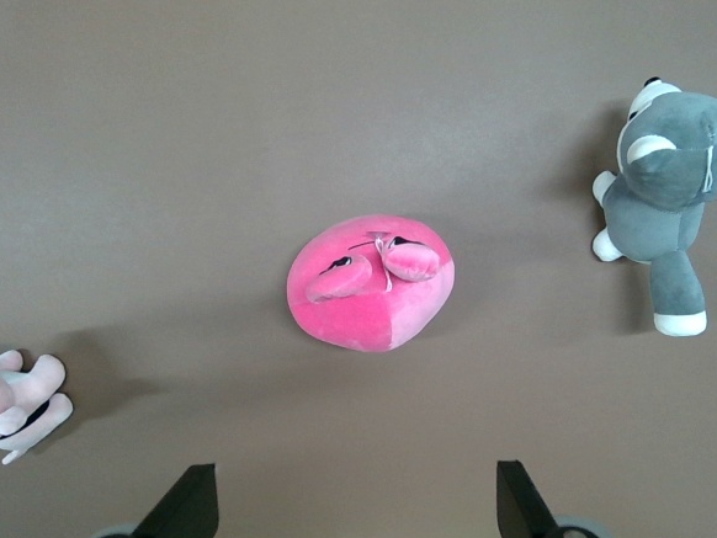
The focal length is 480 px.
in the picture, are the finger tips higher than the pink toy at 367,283 No.
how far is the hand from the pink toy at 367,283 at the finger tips Looks like 29.6 centimetres.
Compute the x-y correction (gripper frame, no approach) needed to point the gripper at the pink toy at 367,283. Shift 0.6 centimetres left and 3.9 centimetres up.
